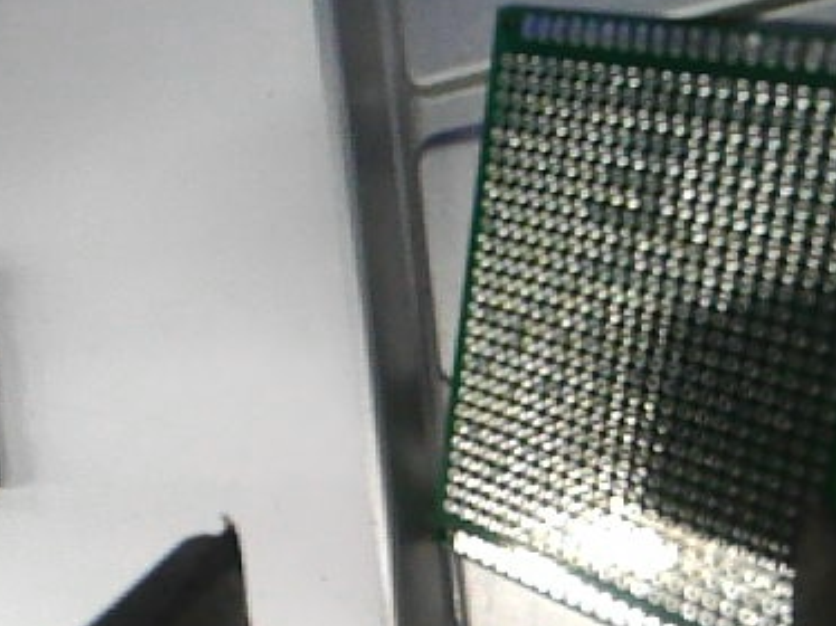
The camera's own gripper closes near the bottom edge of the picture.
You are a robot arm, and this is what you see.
Q: My fingers vs the green circuit board seen at (694, 213): how far apart, left to right?
A: About 2.1 cm right, I think.
Q: From the wrist camera's point of view, how high or low is the green circuit board seen at (694, 213) relative to the gripper's aim?
A: A correction of 3.4 cm up.
Q: Compute the distance along the gripper's forward axis from the finger tips to the green circuit board seen at (694, 213).
A: Approx. 3.3 cm.
